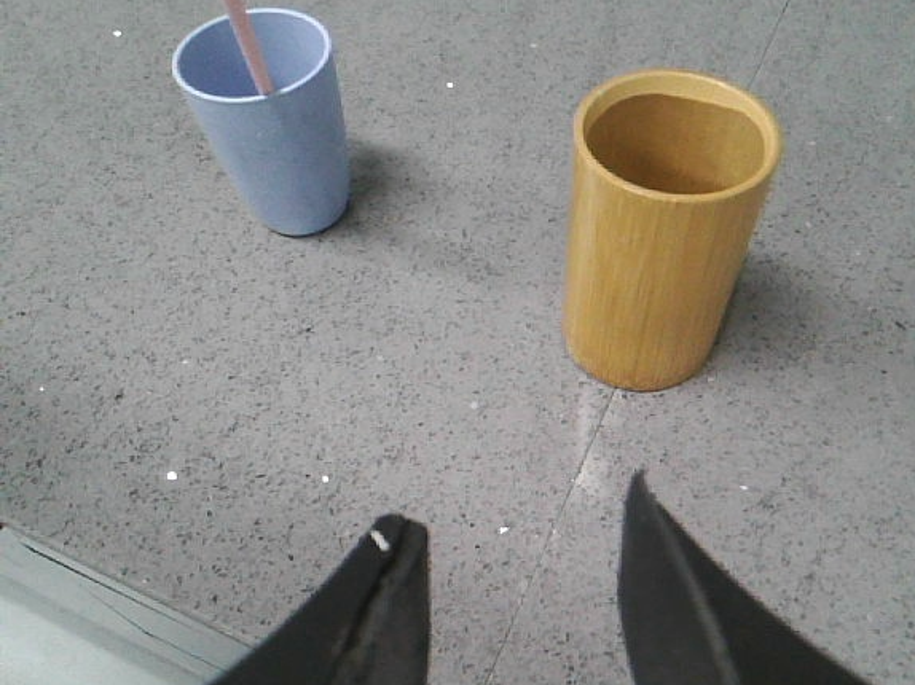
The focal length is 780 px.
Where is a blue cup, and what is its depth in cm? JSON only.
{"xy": [278, 142], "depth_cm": 39.4}
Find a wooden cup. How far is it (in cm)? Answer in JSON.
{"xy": [678, 147], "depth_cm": 35.7}
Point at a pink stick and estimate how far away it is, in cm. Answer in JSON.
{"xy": [263, 82], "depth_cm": 37.4}
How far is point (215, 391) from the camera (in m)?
0.405
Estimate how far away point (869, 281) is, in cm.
43.7
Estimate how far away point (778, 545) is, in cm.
34.8
